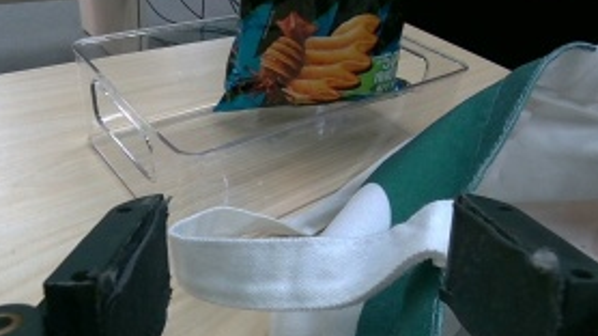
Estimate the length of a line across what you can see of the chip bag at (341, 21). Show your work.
Physical size ≈ 12.0 cm
Edges: (241, 21), (401, 21)
Size in pixels = 401 − 241 = 160 px
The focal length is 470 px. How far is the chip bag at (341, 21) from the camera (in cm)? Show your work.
Distance from the camera = focal length × physical size / size in pixels = 470 × 12.0 / 160 = 35.2 cm
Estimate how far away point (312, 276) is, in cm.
14.9
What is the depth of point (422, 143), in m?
0.20
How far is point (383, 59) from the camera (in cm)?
35.7
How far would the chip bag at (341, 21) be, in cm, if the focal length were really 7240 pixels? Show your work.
Distance from the camera = focal length × physical size / size in pixels = 7240 × 12.0 / 160 = 543.0 cm
